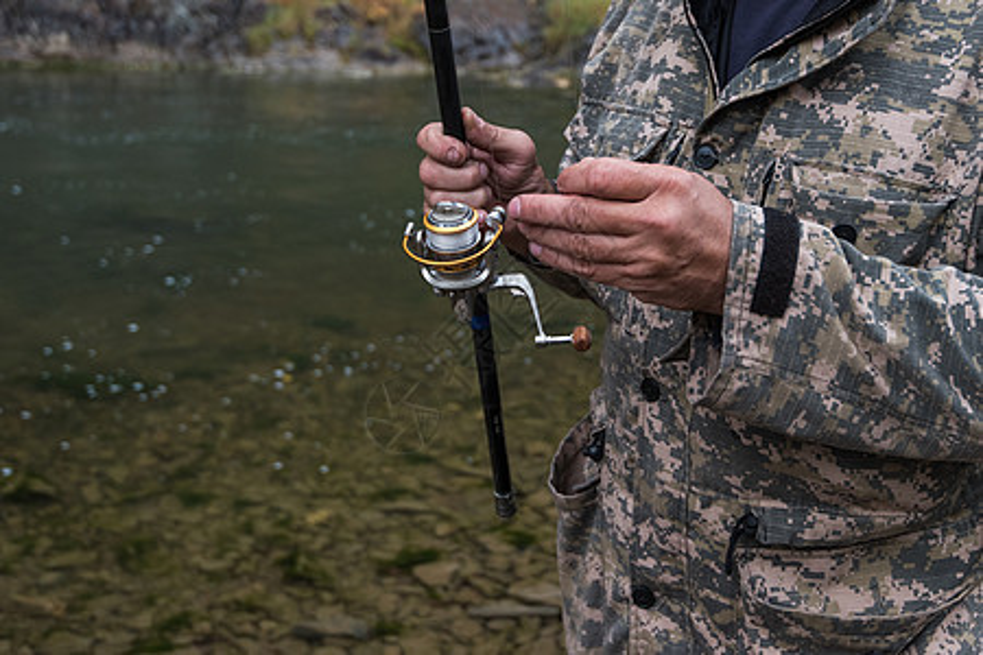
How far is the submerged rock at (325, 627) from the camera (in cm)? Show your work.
Opposite edges: (290, 630), (370, 627)
Real size ≈ 31.3 cm
Size in pixels = √((370 - 290)² + (630 - 627)²) = 80 px
Focal length ≈ 1070 px
Depth = focal length · real size / size in pixels = 1070 · 31.3 / 80 = 418.6 cm
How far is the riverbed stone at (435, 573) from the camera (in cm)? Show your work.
Opposite edges: (412, 574), (460, 566)
Real size ≈ 20.9 cm
Size in pixels = √((460 - 412)² + (574 - 566)²) = 49 px
Depth = focal length · real size / size in pixels = 1070 · 20.9 / 49 = 456.4 cm
